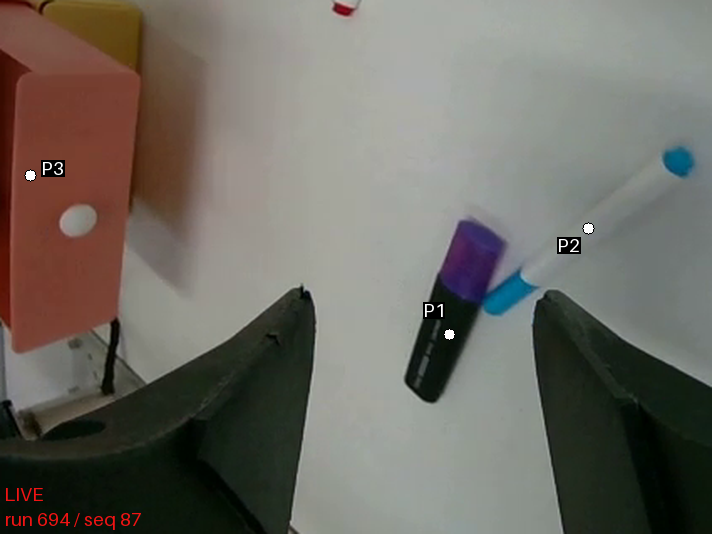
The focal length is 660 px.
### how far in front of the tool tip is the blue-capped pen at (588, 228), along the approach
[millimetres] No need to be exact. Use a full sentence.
Along the gripper's pointing direction, the blue-capped pen at (588, 228) lies ahead of the fingertips by 98mm.

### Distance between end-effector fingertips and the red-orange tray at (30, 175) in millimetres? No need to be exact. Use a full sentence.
The separation between the fingertips and the red-orange tray at (30, 175) measures 306mm.

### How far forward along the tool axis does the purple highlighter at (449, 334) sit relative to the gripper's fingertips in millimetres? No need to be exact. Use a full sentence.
The along-axis distance from the fingertips to the purple highlighter at (449, 334) works out to 89mm.

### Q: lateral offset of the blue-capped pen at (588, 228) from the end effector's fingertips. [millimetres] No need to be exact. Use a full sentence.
The arm's lateral step to align the jaws with the blue-capped pen at (588, 228) is 70mm to the right.

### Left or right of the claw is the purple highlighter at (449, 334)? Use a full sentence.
To line up with the purple highlighter at (449, 334), the gripper must shift right.

